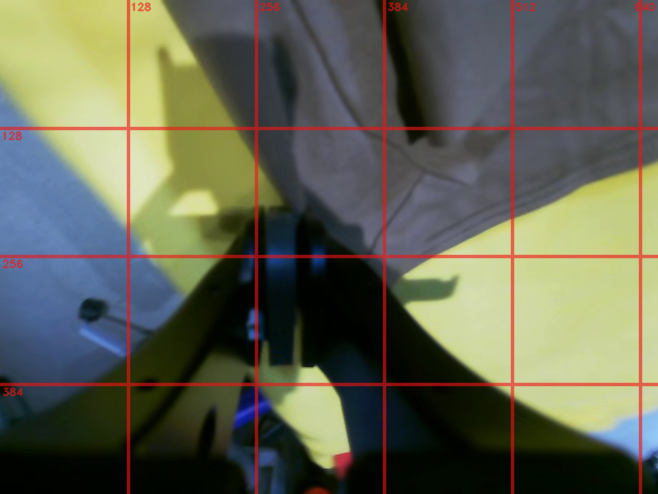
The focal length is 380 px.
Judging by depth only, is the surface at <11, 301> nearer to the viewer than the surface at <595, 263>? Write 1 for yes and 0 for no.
0

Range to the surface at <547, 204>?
Looks like 5.7 inches.

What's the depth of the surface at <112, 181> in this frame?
Approximately 4.3 inches.

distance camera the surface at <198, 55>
3.8 inches.

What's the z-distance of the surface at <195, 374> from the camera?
I'd estimate 2.4 inches.

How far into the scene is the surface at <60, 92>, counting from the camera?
Close to 3.7 inches.

